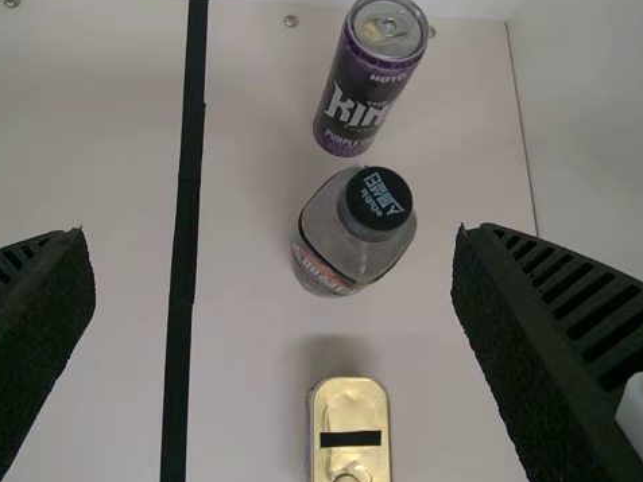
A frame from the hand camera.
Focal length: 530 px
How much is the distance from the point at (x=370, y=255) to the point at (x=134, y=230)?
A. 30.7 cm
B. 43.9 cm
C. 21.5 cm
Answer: C.
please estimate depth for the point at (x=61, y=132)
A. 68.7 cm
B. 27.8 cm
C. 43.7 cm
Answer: C.
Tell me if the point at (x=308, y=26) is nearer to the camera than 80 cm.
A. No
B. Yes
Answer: B.
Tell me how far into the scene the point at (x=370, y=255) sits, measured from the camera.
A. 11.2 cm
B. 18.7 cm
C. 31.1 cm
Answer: C.
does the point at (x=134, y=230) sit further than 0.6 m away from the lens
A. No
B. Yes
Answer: A.
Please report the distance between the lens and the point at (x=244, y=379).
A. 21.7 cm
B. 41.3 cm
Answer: B.
